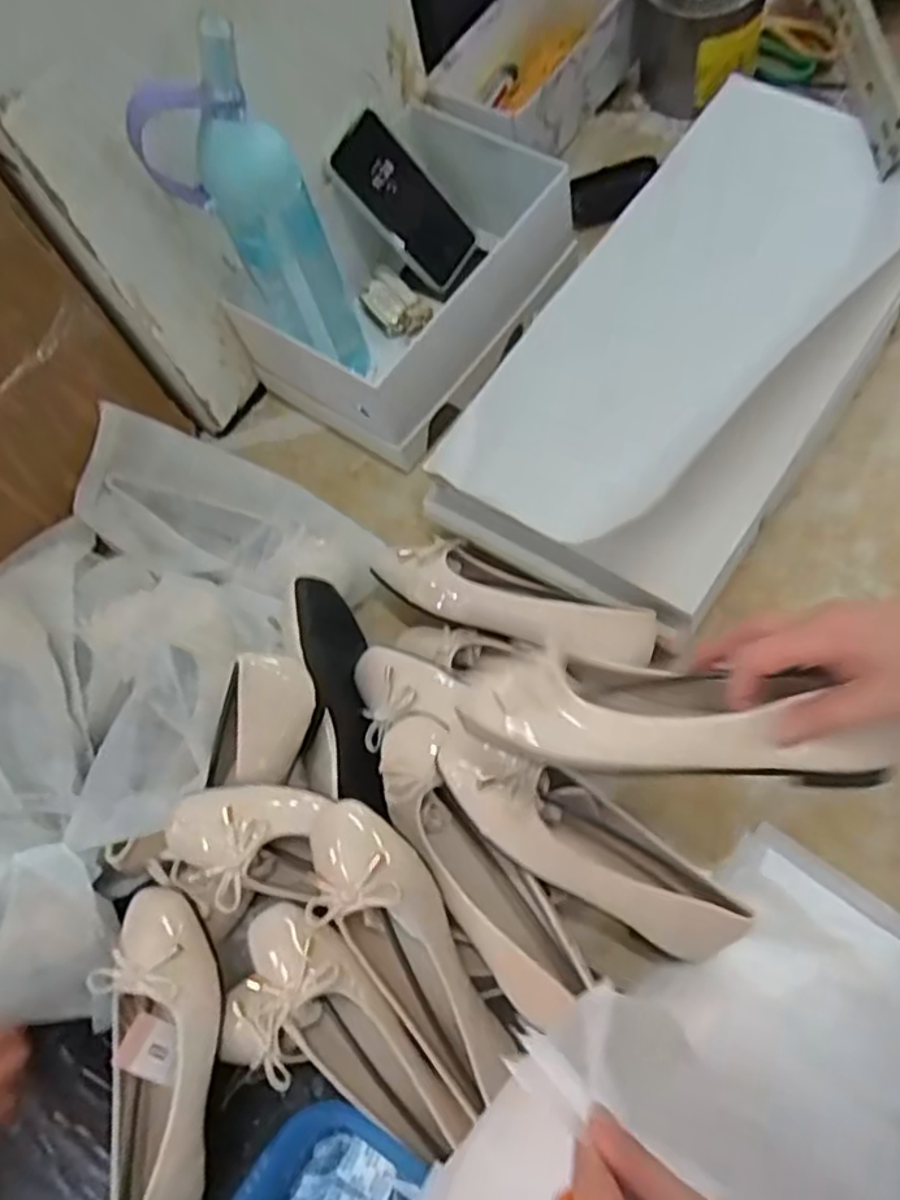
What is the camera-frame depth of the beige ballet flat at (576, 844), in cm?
55.0
